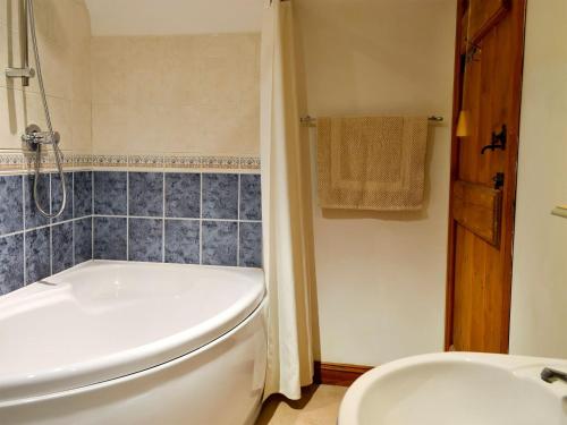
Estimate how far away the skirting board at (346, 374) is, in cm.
270.5
